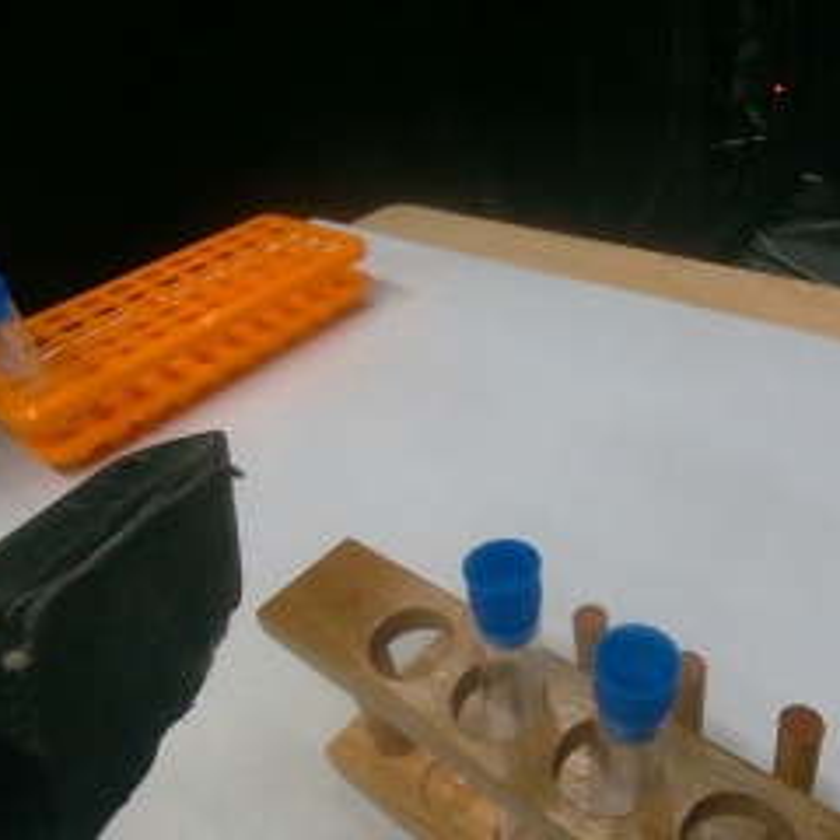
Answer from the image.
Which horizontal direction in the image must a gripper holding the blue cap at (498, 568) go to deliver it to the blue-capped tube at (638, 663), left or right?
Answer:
right
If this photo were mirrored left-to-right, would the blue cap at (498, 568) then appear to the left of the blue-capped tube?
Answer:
no
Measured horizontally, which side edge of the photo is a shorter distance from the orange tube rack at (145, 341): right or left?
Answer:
left
